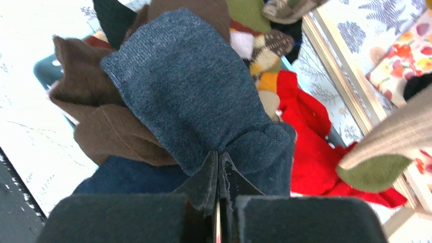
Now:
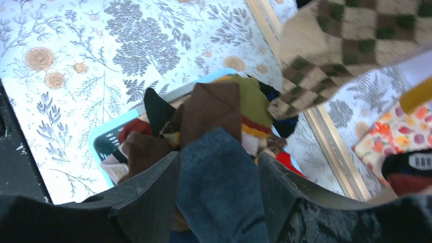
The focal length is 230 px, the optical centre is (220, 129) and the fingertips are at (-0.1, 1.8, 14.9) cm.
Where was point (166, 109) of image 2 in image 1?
[124, 12]
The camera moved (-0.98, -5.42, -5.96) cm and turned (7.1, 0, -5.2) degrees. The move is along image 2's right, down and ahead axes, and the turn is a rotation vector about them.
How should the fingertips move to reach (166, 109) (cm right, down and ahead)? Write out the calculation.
Match in image 1: (124, 12)
Lens distortion: small
Corrected for the turn = (124, 12) rotated by (-7.1, 0, 5.2) degrees = (138, 38)
Parallax in y = 38 − 109 = -71 px
Pixels from centre = 38 − 129 = -91 px
Depth = (focal length × move down − pixels from centre × move ahead) / parallax = (230 × (-5.42) − (-91) × (-5.96)) / (-71) = (-1246.6 − 542.36) / (-71) = -1788.96 / (-71) = 25.2 cm
Right of the camera = (x − centre x) × depth / focal length = (166 − 220) × 25.2 / 230 = -5.9 cm
Down from the camera = (y − centre y) × depth / focal length = (109 − 129) × 25.2 / 230 = -2.2 cm
Offset = (right, down, depth) − fingertips = (-5.9, -2.2, 25.2) − (-0.1, 1.8, 14.9) = (-5.8, -4.0, 10.3) cm
Would the fingertips close on that exact spot? no
